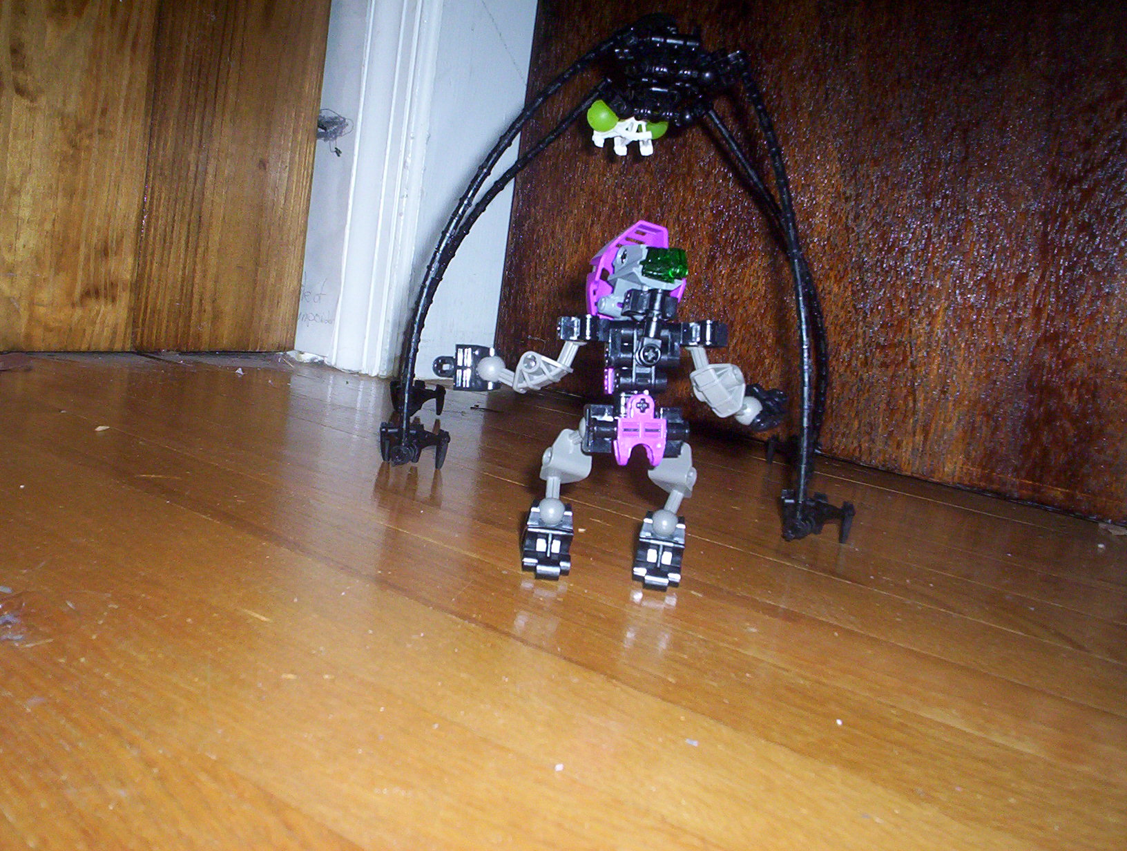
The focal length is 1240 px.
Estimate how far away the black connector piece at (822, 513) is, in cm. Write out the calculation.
Endpoints: (781, 515), (854, 515)
True span ≈ 3.4 cm
Span in pixels = 854 − 781 = 73 px
Depth = focal length × true span / span in pixels = 1240 × 3.4 / 73 = 57.8 cm
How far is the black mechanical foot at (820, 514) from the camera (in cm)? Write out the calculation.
Endpoints: (781, 513), (855, 513)
True span ≈ 3.5 cm
Span in pixels = 855 − 781 = 74 px
Depth = focal length × true span / span in pixels = 1240 × 3.5 / 74 = 58.6 cm
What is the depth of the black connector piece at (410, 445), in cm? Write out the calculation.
Endpoints: (379, 441), (447, 448)
True span ≈ 3.4 cm
Span in pixels = √((447 − 379)² + (448 − 441)²) = 68 px
Depth = focal length × true span / span in pixels = 1240 × 3.4 / 68 = 62.0 cm
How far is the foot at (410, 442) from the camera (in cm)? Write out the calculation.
Endpoints: (379, 441), (447, 448)
True span ≈ 3.4 cm
Span in pixels = √((447 − 379)² + (448 − 441)²) = 68 px
Depth = focal length × true span / span in pixels = 1240 × 3.4 / 68 = 62.0 cm
